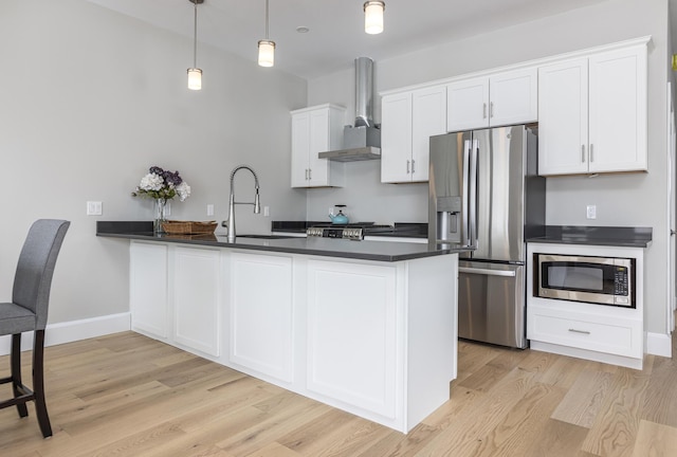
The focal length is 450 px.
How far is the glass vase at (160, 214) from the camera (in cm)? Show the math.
Endpoints: (161, 198), (157, 234)
Physical span ≈ 32.1 cm
Apparent span = √((161 − 157)² + (234 − 198)²) = 36 px
Distance = focal length × physical span / apparent span = 450 × 32.1 / 36 = 401.2 cm
